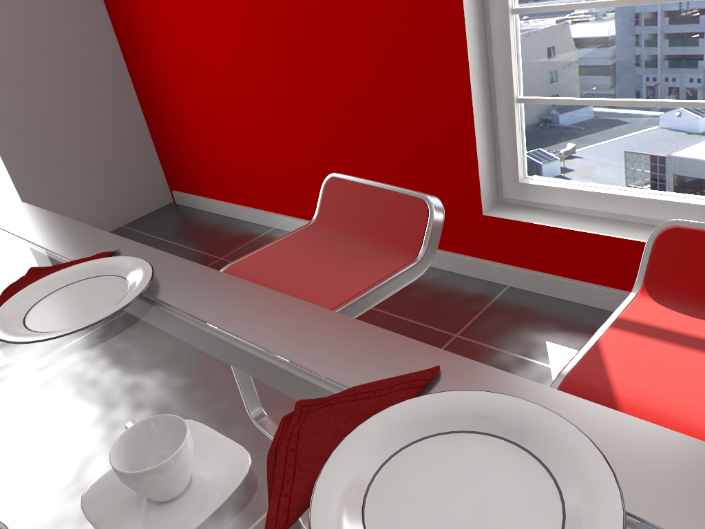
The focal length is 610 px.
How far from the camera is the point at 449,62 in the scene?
2.23 metres

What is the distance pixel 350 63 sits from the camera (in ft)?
8.38

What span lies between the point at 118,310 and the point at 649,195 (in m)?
1.88

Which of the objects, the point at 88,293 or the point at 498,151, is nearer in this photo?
the point at 88,293

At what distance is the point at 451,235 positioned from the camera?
263 centimetres

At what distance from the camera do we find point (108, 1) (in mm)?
3593

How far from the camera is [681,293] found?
102 cm

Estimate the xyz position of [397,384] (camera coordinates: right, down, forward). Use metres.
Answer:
(0.04, 0.11, 0.56)

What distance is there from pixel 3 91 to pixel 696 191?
11.1 feet

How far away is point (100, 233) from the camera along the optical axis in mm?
1063

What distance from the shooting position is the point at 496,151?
2430 mm

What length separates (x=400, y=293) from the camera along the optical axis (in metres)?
2.63

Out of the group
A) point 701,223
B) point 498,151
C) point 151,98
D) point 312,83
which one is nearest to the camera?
point 701,223

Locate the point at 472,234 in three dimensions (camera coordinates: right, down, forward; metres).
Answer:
(0.50, -0.12, 2.54)

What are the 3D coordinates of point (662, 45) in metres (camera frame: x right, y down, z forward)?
(0.94, -0.66, 1.85)

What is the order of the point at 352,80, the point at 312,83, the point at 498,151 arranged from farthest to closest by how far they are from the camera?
the point at 312,83 → the point at 352,80 → the point at 498,151

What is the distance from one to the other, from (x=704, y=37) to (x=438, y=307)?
1280 mm

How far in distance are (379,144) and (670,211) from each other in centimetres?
118

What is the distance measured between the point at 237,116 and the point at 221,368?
2.82 metres

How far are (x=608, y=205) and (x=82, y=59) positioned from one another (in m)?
3.05

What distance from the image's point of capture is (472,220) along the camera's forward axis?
98.7 inches

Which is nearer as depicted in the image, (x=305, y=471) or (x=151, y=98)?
(x=305, y=471)

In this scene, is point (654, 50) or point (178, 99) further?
point (178, 99)
